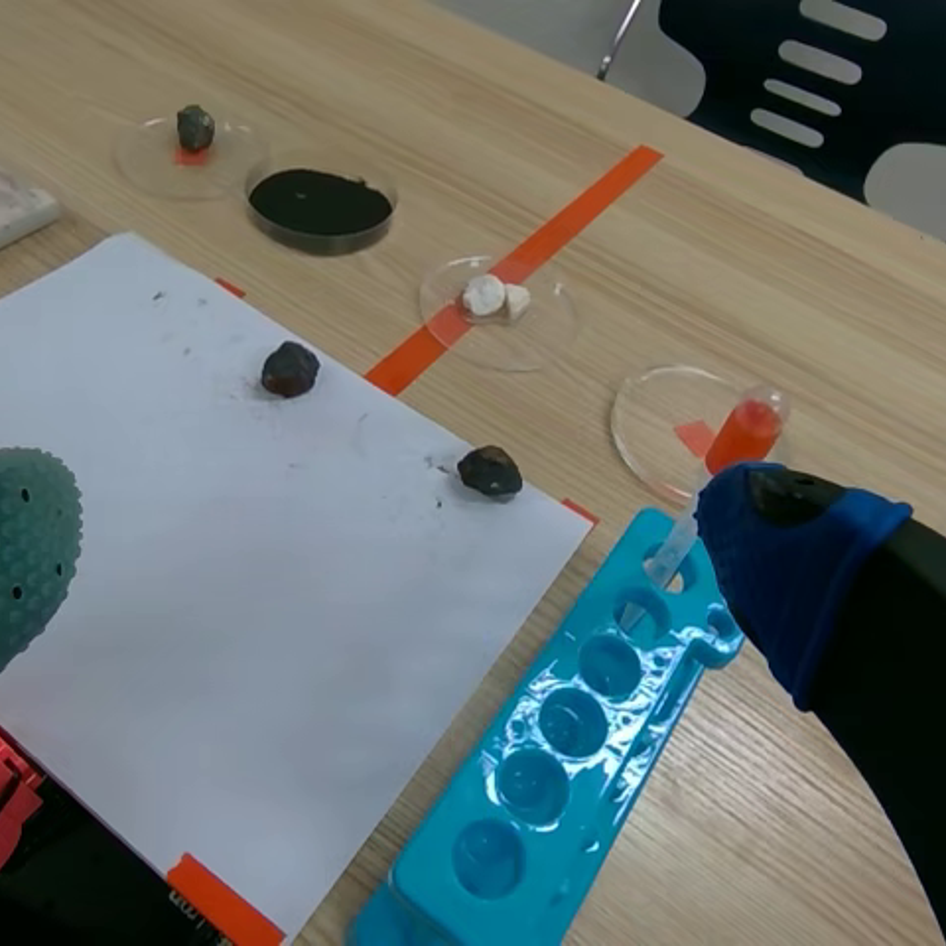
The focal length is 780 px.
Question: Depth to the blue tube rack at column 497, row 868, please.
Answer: It's roughly 24cm from the lens.

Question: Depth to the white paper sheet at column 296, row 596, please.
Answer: It's roughly 31cm from the lens.

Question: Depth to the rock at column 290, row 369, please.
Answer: It's roughly 36cm from the lens.

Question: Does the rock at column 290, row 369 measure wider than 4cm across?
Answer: nope

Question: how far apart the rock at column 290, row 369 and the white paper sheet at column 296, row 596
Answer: They're about 11cm apart.

